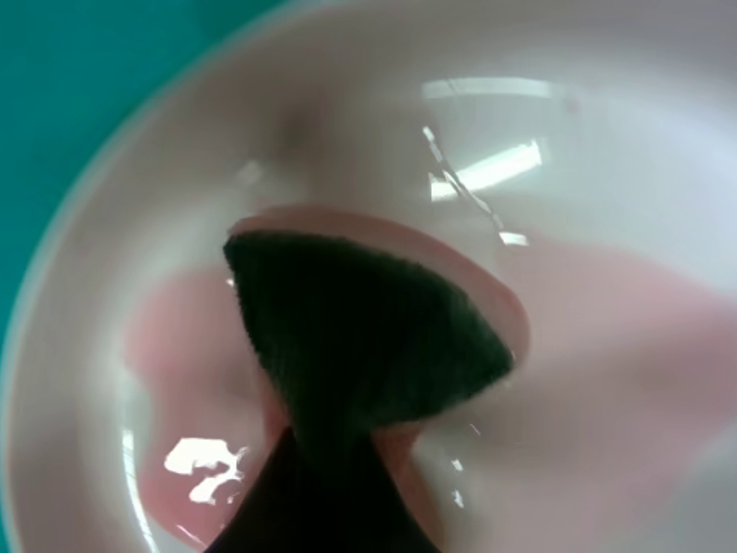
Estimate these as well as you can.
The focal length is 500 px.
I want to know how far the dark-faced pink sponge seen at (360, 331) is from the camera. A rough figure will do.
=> Approximately 4 inches.
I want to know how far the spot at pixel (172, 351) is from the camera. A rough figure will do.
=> Approximately 4 inches.
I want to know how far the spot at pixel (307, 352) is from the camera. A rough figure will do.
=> Approximately 4 inches.
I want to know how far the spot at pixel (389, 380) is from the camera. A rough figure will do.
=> Approximately 4 inches.
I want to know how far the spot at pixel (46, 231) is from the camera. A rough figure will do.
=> Approximately 4 inches.
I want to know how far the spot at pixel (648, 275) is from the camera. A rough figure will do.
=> Approximately 4 inches.
